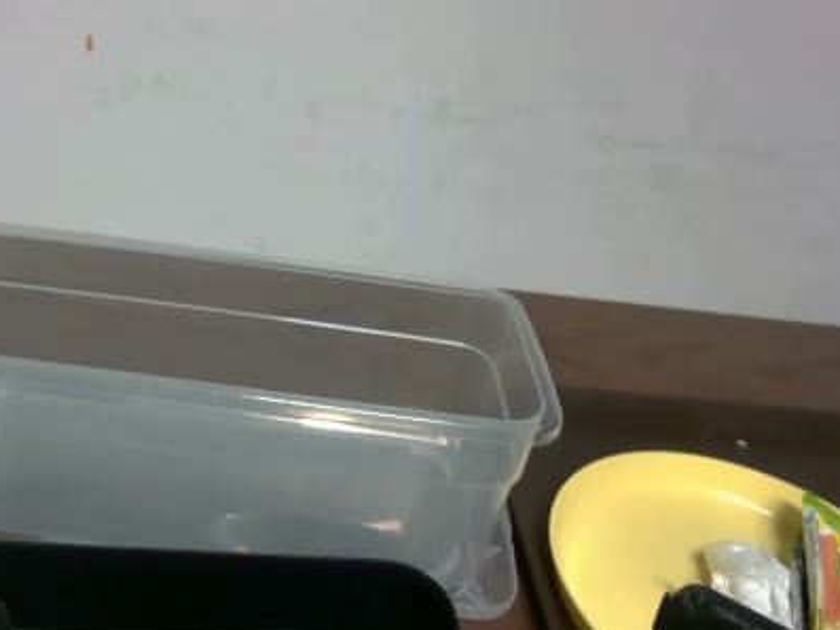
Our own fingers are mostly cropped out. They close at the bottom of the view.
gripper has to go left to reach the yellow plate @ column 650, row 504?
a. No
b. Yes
a. No
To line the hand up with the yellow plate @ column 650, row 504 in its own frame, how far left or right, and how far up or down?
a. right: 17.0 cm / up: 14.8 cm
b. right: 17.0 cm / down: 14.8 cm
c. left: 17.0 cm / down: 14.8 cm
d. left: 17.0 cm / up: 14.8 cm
b. right: 17.0 cm / down: 14.8 cm
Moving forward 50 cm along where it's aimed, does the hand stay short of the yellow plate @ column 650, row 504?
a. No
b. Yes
a. No
